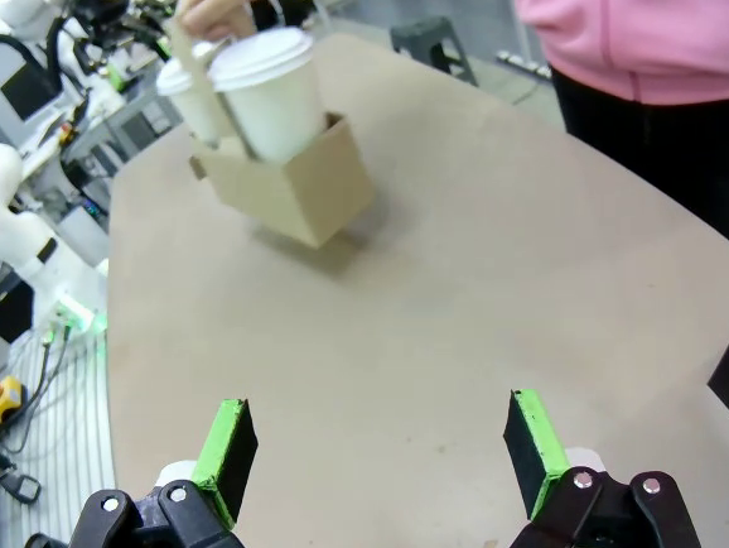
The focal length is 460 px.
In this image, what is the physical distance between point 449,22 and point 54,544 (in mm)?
2376

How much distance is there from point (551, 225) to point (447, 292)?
0.118m

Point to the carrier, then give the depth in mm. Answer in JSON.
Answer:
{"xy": [298, 190], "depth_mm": 375}

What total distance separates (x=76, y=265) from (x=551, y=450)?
928 millimetres

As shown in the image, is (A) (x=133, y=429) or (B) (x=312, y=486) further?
(A) (x=133, y=429)

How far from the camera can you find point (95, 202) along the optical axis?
2.130 m

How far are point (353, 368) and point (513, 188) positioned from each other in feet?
0.783

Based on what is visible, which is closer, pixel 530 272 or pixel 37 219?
pixel 530 272

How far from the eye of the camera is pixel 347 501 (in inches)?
12.00

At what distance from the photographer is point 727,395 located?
0.238 metres

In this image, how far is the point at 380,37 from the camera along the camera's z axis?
125.42 inches

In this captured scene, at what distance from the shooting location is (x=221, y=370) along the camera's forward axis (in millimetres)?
431

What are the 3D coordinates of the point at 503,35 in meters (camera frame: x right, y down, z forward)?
(0.893, -1.519, 2.575)

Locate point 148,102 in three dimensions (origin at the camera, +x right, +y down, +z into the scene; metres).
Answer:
(-1.026, -0.825, 1.926)

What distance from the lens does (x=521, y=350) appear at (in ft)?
1.095

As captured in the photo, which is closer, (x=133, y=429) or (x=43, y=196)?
(x=133, y=429)

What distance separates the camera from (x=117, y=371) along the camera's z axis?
1.607 ft

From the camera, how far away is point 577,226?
1.268ft
